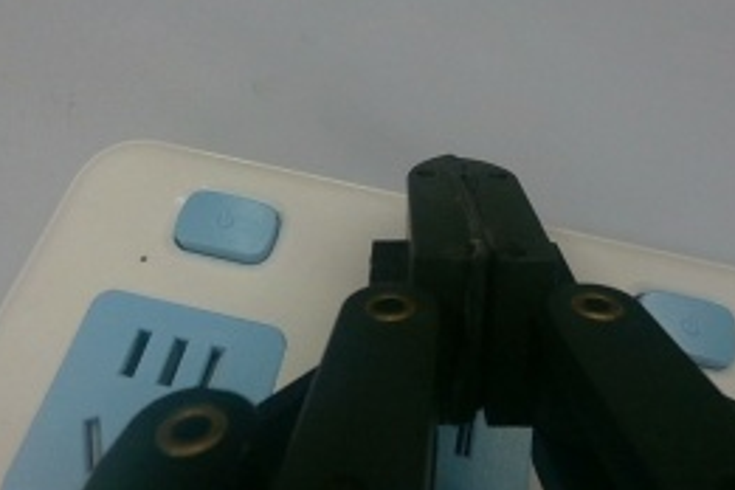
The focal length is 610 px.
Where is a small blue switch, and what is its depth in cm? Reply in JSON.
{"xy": [226, 226], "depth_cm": 11.1}
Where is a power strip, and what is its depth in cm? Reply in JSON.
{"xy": [136, 319], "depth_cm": 10.3}
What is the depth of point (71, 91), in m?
0.163
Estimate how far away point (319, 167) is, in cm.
15.7
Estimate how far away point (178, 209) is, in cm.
11.4
